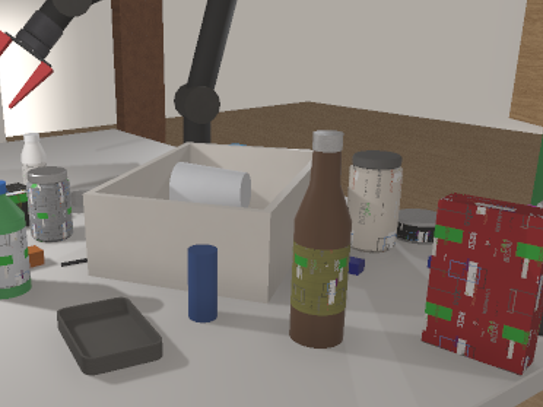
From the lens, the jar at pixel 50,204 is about 955mm away.
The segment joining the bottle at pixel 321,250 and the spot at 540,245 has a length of 199mm.
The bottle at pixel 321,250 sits 662mm from the camera.
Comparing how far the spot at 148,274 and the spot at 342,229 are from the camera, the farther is the spot at 148,274.
